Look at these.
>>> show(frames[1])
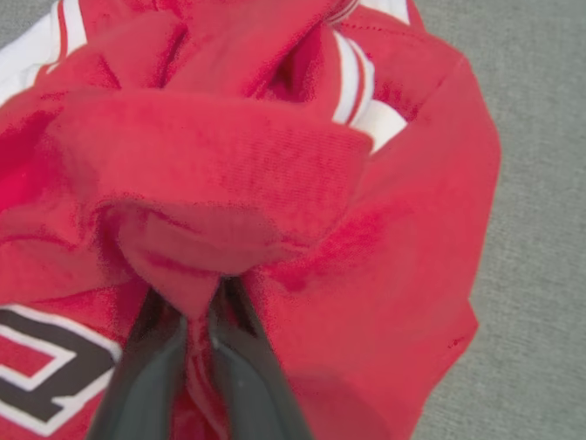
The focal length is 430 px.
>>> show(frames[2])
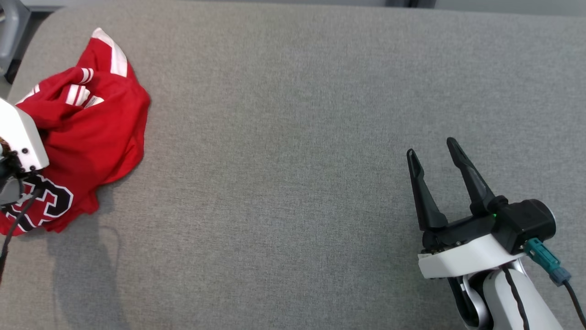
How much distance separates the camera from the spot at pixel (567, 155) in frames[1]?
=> Roughly 20.9 cm.
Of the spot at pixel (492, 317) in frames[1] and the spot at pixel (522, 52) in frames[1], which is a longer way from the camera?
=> The spot at pixel (522, 52) in frames[1] sits farther back.
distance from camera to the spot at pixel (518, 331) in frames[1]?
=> The camera is 18.9 cm from the spot at pixel (518, 331) in frames[1].
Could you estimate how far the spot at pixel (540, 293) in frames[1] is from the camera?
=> Maybe 19.4 cm.
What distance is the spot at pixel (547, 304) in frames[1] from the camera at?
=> It's roughly 19.3 cm from the lens.
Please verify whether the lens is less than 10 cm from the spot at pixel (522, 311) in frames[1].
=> No
